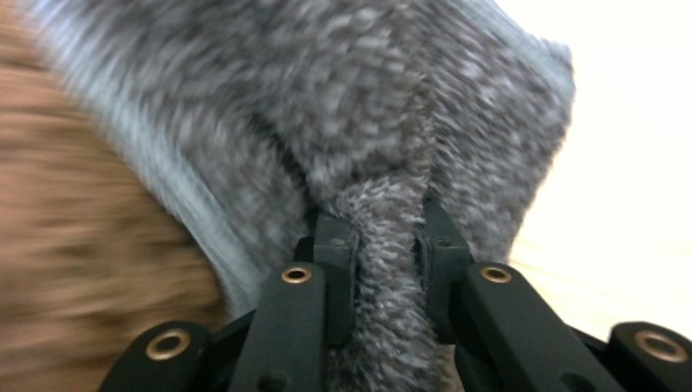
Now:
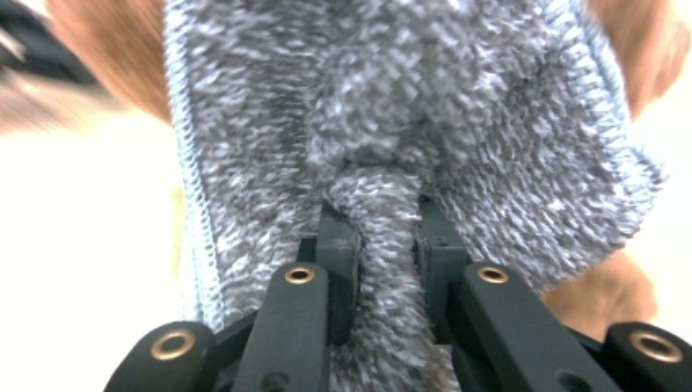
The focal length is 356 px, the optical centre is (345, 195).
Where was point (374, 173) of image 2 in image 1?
moved
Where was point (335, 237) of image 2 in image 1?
moved
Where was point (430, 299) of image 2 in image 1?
moved
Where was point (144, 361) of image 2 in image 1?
on the gripper
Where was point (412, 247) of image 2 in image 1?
moved
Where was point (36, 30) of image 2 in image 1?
out of view
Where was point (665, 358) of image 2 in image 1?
on the gripper
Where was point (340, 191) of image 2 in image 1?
moved
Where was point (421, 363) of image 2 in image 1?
moved
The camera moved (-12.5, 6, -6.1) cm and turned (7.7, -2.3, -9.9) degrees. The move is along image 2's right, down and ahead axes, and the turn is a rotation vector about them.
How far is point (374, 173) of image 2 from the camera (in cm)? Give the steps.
Match in image 1: it moved, so can't triangulate
Estimated depth ~ 8.8 cm
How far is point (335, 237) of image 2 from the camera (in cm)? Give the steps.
Match in image 1: it moved, so can't triangulate
Estimated depth ~ 7.9 cm
